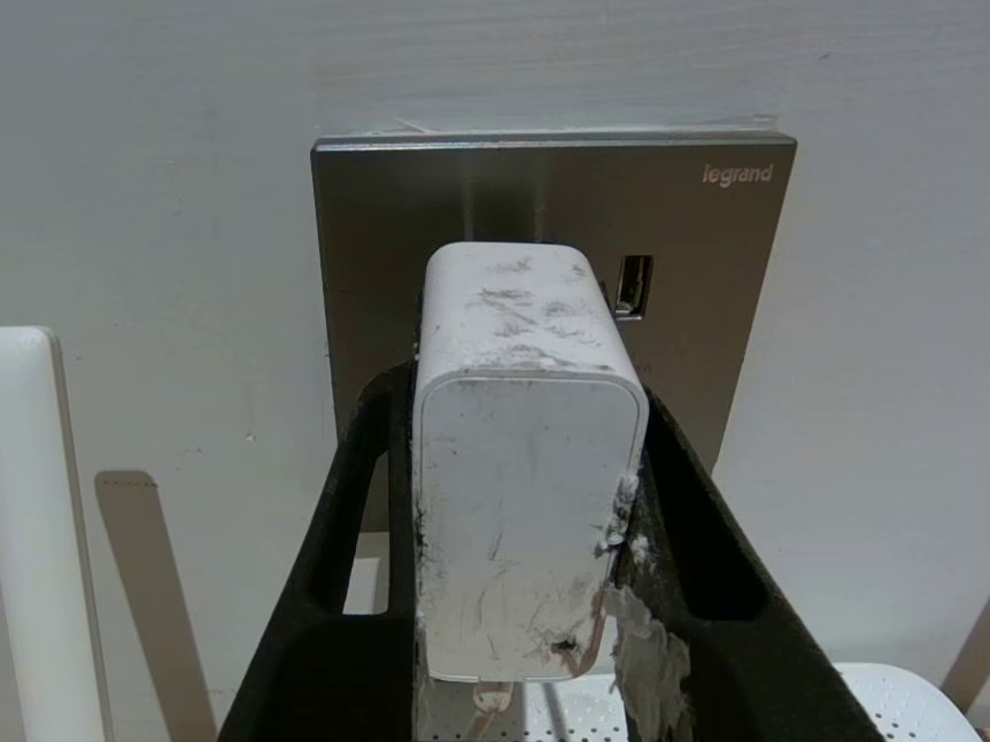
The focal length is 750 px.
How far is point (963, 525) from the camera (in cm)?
20.3
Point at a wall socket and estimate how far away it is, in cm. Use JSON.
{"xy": [550, 201], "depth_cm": 14.0}
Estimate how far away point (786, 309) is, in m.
0.16
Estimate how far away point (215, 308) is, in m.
0.16
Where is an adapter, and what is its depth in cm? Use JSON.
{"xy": [524, 460], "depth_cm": 10.2}
